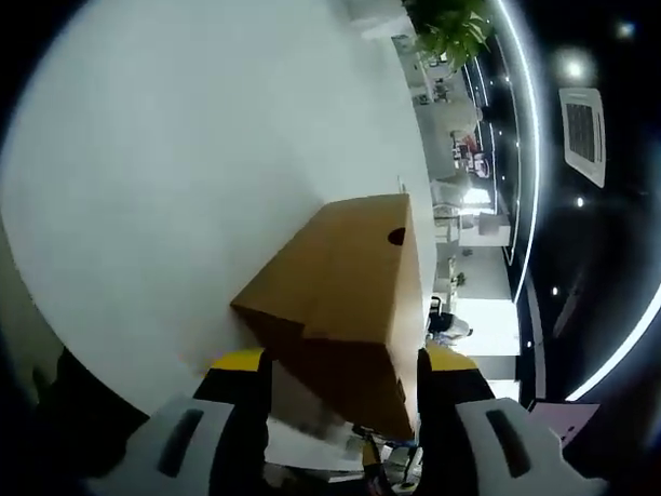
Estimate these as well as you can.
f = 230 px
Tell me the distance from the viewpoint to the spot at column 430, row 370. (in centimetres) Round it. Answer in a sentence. I'd say 8cm.
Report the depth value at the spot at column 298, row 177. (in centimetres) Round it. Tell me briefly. Roughly 21cm.
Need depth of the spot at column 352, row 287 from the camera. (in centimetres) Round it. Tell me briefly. Depth: 12cm.
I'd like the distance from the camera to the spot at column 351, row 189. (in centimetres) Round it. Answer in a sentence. The spot at column 351, row 189 sits about 31cm away.
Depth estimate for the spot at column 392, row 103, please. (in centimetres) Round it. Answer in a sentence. That's 54cm.
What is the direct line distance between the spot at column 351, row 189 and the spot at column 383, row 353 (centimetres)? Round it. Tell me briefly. Just about 25cm.
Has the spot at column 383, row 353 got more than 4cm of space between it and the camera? yes
